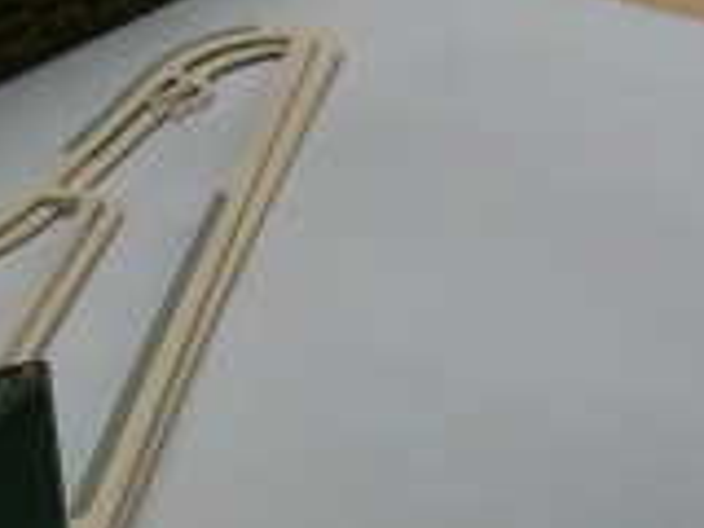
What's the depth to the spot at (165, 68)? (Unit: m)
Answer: ~0.440 m
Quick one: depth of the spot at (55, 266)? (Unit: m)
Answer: ~0.338 m
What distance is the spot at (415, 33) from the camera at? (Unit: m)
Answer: ~0.464 m
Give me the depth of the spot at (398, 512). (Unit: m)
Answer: ~0.250 m
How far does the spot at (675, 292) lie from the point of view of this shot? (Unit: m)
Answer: ~0.305 m
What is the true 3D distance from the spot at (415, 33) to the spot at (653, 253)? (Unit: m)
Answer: ~0.192 m
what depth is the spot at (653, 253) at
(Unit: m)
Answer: ~0.321 m
